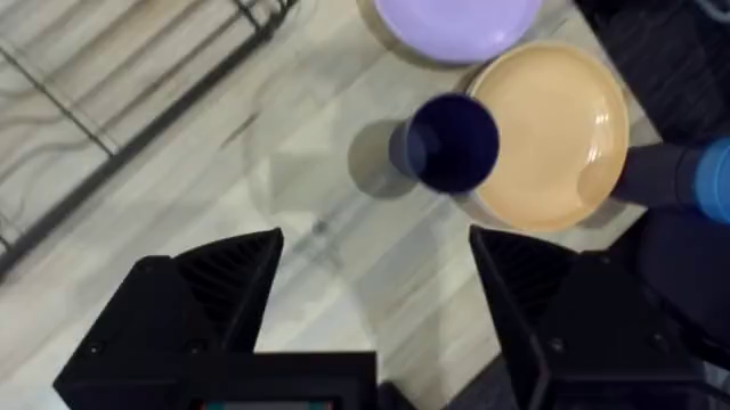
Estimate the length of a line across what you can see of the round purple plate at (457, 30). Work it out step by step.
Actual span ≈ 12.7 cm
Edges: (392, 31), (525, 31)
Span in pixels = 525 - 392 = 133 px
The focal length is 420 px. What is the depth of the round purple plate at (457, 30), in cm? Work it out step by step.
Distance = focal length × actual span / span in pixels = 420 × 12.7 / 133 = 40.1 cm
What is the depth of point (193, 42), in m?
0.365
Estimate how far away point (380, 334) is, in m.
0.424
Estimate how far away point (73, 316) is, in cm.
36.9
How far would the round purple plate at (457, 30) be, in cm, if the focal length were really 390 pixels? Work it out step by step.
Distance = focal length × actual span / span in pixels = 390 × 12.7 / 133 = 37.2 cm
